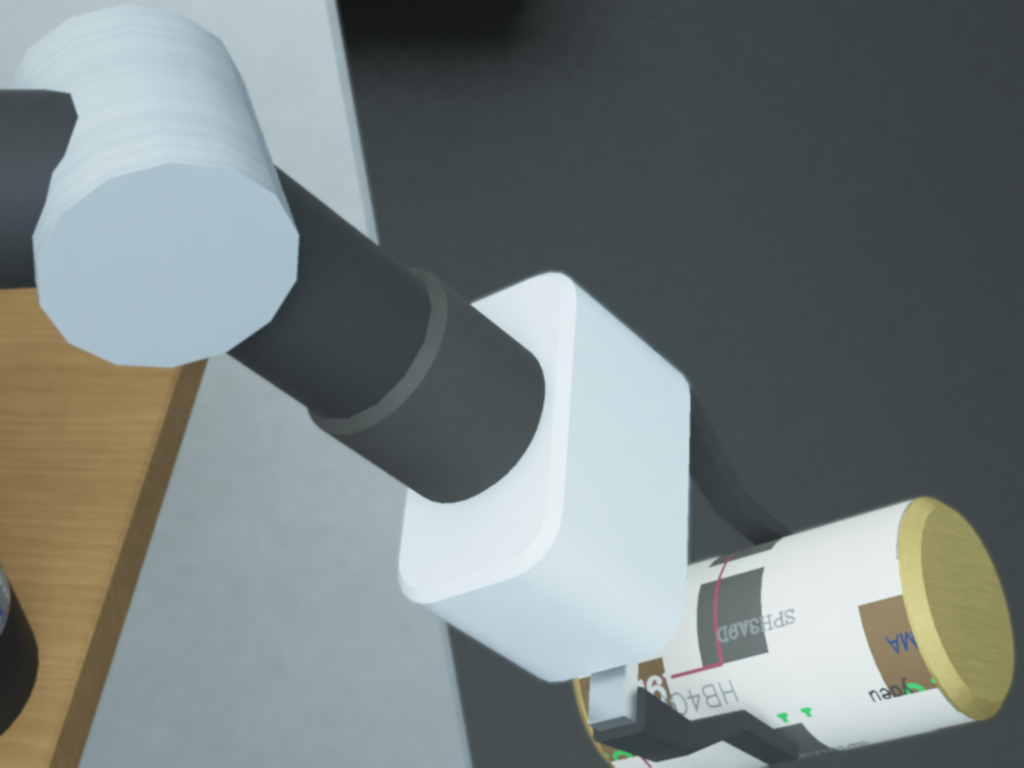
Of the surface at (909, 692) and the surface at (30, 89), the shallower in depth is the surface at (30, 89).
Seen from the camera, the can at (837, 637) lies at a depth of 19.7 inches.
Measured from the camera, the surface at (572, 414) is 17.3 inches away.
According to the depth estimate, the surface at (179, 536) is 54.7 inches from the camera.
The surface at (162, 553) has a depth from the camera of 55.4 inches.
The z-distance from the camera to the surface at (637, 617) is 17.4 inches.
